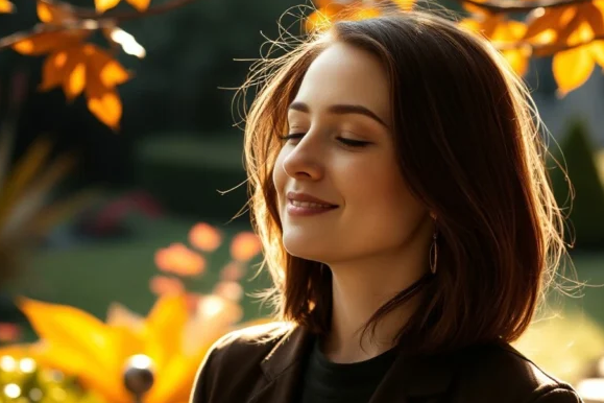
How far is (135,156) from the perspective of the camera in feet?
101

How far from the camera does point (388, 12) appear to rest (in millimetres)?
3569

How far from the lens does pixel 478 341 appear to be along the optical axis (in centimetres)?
304

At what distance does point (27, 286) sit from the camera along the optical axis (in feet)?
54.9

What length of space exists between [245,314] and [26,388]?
11.1m

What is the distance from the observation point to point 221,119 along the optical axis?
3306 centimetres

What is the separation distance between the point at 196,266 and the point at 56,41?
6314 mm

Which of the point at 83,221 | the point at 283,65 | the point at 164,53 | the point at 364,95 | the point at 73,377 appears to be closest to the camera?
the point at 364,95

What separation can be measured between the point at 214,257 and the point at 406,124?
67.5 ft

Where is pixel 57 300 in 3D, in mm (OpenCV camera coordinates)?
(-2120, 856, 18992)

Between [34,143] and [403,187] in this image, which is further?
[34,143]

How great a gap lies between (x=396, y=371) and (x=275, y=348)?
1.45 feet

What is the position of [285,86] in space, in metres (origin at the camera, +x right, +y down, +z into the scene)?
(-0.03, -0.18, 3.44)

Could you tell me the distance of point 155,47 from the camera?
31.0 metres

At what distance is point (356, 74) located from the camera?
9.90 feet

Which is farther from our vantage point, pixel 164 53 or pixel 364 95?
pixel 164 53

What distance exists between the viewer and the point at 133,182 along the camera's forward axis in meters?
31.0

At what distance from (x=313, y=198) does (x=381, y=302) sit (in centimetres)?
23

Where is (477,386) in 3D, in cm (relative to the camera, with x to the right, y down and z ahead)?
(23, 25, 290)

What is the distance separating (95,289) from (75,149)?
951cm

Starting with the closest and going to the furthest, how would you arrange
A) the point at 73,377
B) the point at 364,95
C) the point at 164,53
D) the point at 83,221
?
the point at 364,95, the point at 73,377, the point at 83,221, the point at 164,53

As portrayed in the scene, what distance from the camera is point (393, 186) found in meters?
2.99
